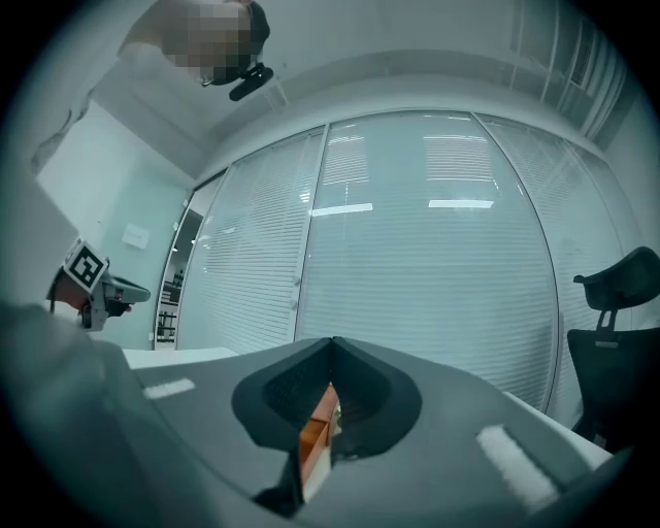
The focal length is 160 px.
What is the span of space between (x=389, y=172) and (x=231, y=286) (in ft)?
3.253

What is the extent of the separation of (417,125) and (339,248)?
912mm

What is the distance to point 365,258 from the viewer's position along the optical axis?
568 mm

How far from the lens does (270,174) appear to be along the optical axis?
3.171ft

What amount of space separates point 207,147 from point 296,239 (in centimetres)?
261.8

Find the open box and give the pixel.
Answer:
[312, 432]

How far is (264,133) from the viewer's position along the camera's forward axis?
125.3 centimetres

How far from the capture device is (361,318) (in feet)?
1.678

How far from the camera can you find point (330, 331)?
53.1cm

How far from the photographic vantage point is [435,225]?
20.22 inches

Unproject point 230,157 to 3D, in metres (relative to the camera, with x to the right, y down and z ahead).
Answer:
(-1.114, -1.144, 1.353)

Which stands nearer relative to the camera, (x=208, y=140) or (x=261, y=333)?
(x=261, y=333)

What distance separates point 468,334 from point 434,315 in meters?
0.139

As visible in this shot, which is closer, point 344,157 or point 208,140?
point 344,157

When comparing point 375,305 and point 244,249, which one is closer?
point 375,305

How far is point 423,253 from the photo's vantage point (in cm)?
50.4

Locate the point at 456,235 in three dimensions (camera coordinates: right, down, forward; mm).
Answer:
(458, -92, 478)

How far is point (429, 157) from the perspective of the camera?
0.603 meters
